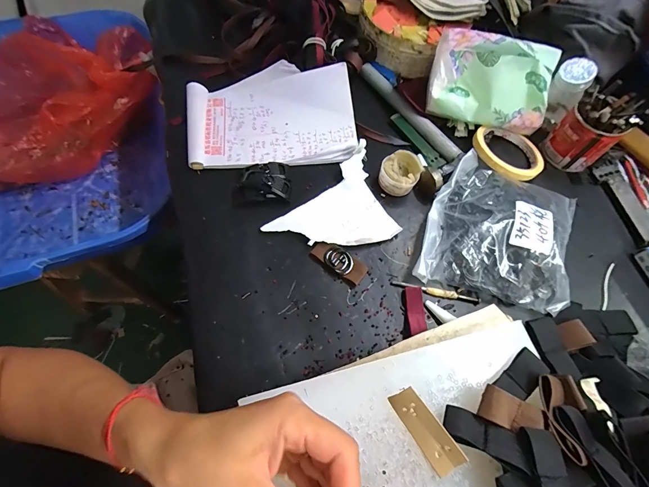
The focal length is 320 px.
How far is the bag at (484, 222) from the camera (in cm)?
36.2
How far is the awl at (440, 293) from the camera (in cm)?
34.9
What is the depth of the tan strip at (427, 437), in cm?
24.9
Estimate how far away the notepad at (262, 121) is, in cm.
42.4
